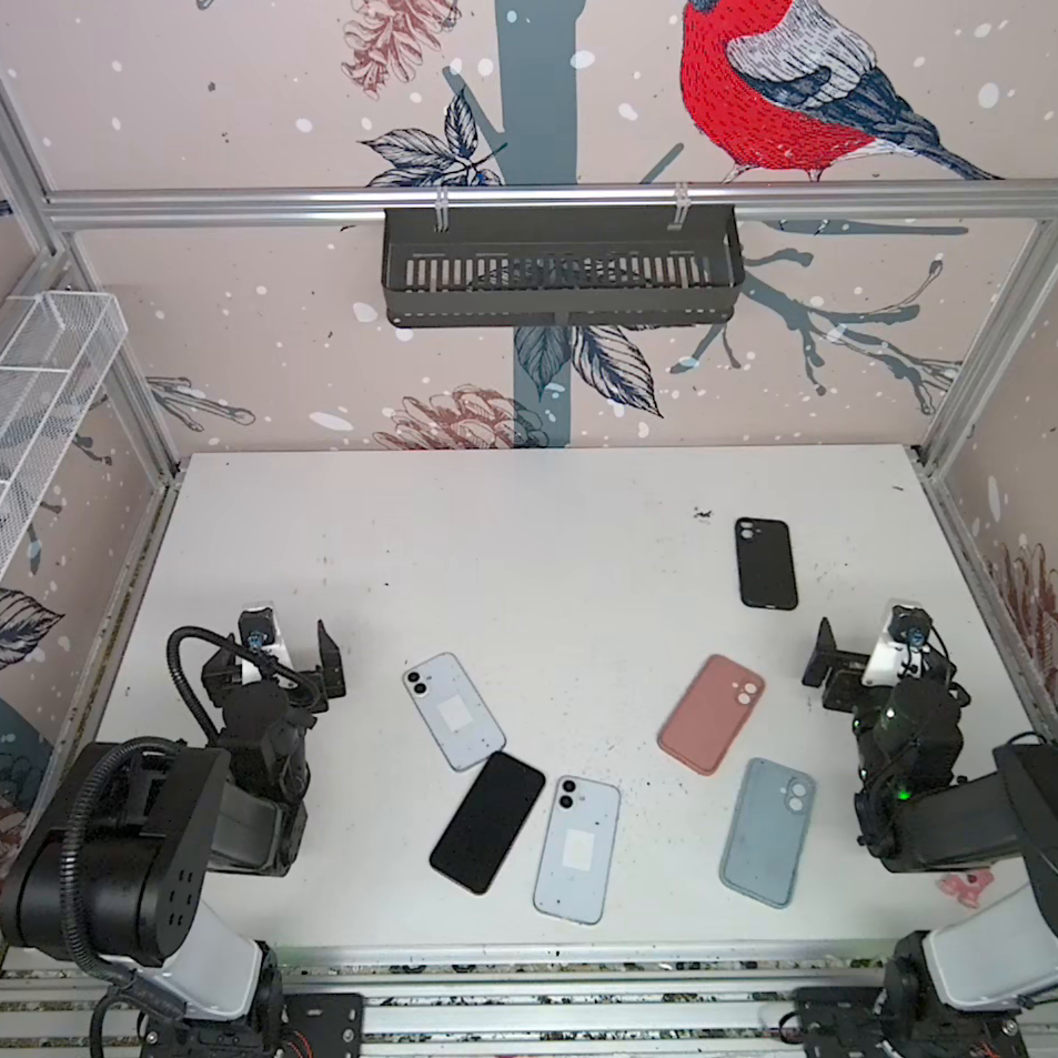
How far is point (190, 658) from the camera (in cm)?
85.0
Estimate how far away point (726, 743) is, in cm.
93.7
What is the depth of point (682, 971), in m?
0.810
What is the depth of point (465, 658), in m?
1.006
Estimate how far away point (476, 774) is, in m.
0.911
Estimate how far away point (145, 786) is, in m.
0.539
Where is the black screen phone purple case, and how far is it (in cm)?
(479, 837), 87.8 cm
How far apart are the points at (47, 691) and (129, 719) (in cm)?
11.3
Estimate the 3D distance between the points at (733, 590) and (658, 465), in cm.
24.2
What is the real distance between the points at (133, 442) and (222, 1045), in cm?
83.5
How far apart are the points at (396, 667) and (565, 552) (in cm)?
28.3
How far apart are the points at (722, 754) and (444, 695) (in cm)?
33.2
